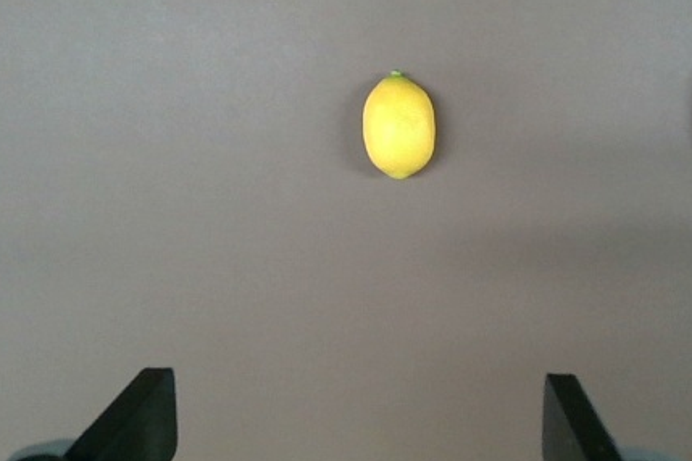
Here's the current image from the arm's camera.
What's the remaining forward stroke to the lemon, in inches? No need to be exact.
14 in.
For the fingers to point straight at the lemon, how much horizontal and vertical travel is needed, in inches? No need to be exact.
Right 0 in, up 3 in.
